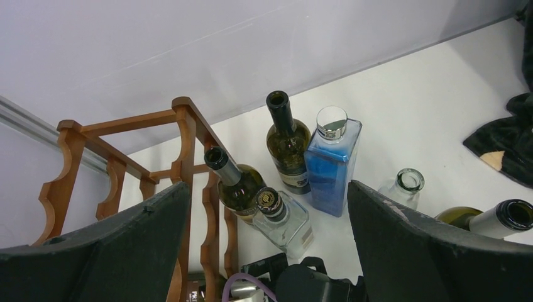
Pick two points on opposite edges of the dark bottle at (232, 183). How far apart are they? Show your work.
Physical size ≈ 6.6 cm
Edge pixels: (220, 199), (247, 165)
Size in the image = √((247 − 220)² + (199 − 165)²) = 43 px
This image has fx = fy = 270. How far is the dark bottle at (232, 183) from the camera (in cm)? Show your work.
Distance from the camera = focal length × physical size ÷ size in the image = 270 × 6.6 ÷ 43 = 41.4 cm
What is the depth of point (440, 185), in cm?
54.2
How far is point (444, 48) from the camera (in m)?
0.689
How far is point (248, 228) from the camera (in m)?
0.577
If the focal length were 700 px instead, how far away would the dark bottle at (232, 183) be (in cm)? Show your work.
Distance from the camera = focal length × physical size ÷ size in the image = 700 × 6.6 ÷ 43 = 107.4 cm
